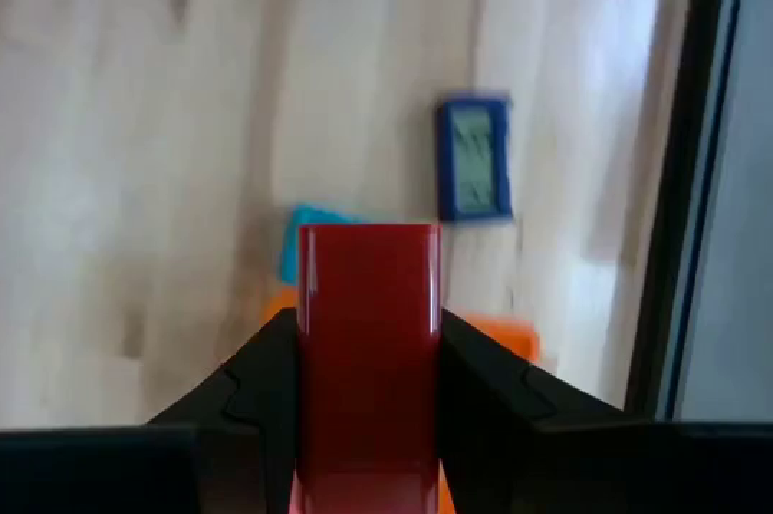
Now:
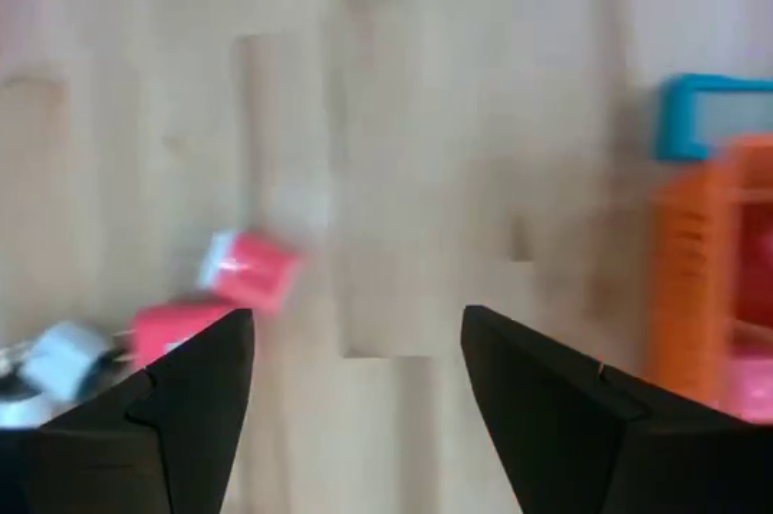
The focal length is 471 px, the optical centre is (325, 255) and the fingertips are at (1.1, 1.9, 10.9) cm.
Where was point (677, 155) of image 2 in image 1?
[289, 280]
